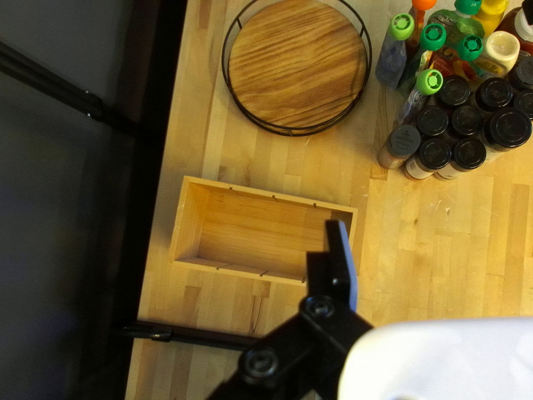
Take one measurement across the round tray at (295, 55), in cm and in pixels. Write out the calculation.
Physical size ≈ 24.9 cm
Edge pixels: (221, 68), (370, 68)
Size in pixels = 370 - 221 = 149 px
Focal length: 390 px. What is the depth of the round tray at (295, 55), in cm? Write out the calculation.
Distance = focal length · physical size / size in pixels = 390 · 24.9 / 149 = 65.2 cm
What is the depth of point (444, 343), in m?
0.076
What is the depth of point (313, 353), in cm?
10.0
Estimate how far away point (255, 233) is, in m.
0.638
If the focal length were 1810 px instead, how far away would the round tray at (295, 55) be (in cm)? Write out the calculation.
Distance = focal length · physical size / size in pixels = 1810 · 24.9 / 149 = 302.5 cm
